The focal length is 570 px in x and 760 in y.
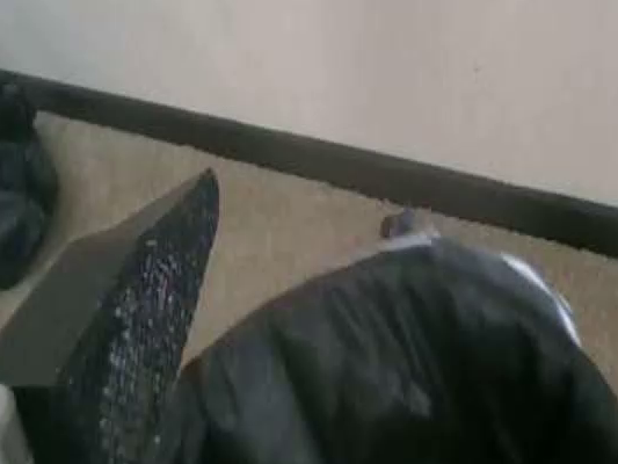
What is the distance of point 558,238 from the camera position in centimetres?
61.6

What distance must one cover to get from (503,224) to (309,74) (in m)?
0.27

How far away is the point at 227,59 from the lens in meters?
0.71

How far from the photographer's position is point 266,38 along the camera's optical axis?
651 mm

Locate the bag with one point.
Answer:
[404, 415]

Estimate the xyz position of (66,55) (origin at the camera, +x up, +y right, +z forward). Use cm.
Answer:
(19.4, -34.4, 86.9)

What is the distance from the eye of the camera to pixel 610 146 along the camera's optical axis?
1.685ft

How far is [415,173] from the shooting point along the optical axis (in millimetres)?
668

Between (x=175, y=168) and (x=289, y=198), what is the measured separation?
0.603ft

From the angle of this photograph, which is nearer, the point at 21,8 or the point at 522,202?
the point at 522,202

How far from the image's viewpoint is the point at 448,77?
560 mm

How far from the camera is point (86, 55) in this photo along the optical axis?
84.4 cm

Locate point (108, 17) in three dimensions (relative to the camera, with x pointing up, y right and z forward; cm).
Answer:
(20.8, -25.3, 76.1)

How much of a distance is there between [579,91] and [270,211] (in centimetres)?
40.8

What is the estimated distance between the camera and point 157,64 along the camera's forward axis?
0.78m

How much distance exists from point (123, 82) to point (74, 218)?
0.16 meters

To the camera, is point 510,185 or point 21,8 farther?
point 21,8
